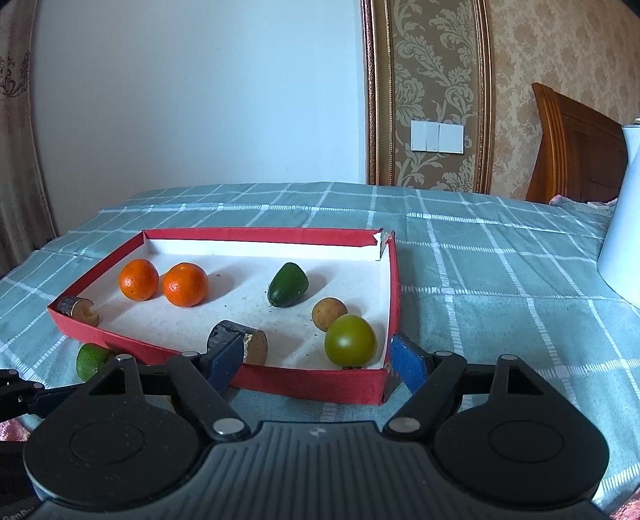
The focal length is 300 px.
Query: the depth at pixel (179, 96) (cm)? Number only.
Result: 73.0
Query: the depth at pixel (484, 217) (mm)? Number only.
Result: 433
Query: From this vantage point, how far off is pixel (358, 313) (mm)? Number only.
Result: 243
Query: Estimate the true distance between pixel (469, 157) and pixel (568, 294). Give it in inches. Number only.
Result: 26.4
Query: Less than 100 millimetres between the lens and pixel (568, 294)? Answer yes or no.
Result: no
